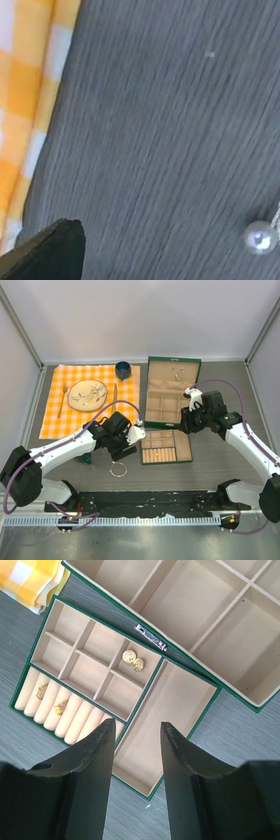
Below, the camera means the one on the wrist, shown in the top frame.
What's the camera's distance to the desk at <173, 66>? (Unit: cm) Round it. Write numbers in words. Nineteen centimetres.
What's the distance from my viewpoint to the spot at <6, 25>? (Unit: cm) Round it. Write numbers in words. Nineteen centimetres.
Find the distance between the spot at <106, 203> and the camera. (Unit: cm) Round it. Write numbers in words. Twenty-two centimetres.
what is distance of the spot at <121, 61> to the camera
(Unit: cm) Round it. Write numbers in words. Twenty centimetres.
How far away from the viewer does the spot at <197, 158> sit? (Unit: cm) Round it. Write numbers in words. Twenty centimetres.
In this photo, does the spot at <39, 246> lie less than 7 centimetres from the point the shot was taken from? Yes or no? No.
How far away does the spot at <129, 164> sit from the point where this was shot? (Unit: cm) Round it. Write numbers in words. Twenty-one centimetres.
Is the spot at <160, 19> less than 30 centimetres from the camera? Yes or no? Yes.
